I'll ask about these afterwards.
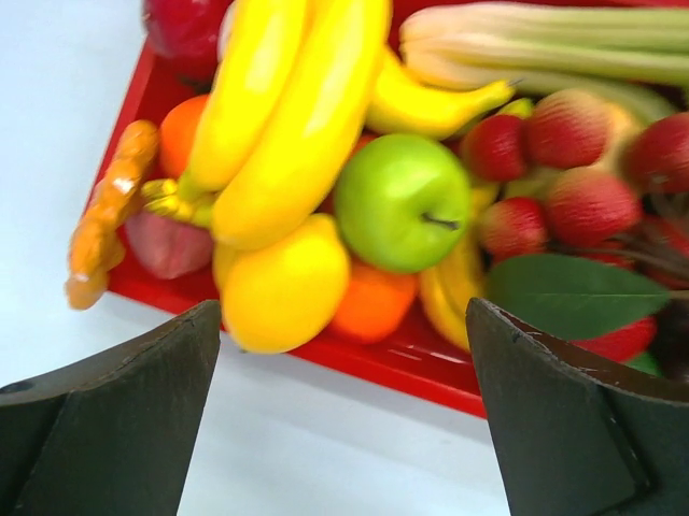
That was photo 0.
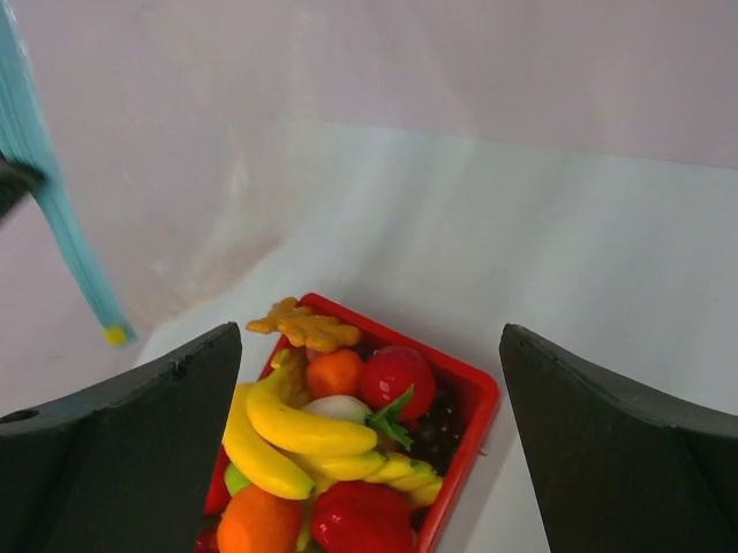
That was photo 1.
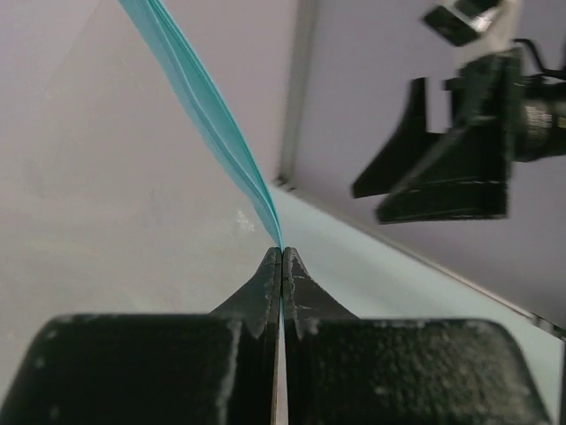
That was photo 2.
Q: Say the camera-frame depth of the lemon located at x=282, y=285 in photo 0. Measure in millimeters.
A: 217
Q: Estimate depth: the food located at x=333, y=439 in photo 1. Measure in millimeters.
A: 402
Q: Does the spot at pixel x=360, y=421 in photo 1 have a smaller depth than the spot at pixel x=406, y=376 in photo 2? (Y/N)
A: N.
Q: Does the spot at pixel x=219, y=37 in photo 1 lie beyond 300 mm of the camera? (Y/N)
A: Y.
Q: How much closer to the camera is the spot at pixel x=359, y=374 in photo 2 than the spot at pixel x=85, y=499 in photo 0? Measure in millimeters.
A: 44
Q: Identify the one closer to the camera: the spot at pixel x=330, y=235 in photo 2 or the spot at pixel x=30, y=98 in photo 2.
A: spot at pixel x=30, y=98 in photo 2
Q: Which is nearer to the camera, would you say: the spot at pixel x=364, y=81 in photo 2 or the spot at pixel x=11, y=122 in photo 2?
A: spot at pixel x=11, y=122 in photo 2
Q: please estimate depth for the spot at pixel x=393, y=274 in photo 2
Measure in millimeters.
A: 714
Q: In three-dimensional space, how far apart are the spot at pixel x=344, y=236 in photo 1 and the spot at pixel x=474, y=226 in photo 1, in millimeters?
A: 218
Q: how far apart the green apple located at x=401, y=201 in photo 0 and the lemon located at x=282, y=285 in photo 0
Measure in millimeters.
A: 75
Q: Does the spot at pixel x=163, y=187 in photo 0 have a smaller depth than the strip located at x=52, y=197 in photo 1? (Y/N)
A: N.
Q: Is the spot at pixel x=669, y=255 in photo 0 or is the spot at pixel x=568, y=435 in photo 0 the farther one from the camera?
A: spot at pixel x=669, y=255 in photo 0
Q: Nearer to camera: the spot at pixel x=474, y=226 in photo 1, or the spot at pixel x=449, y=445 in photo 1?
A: spot at pixel x=449, y=445 in photo 1
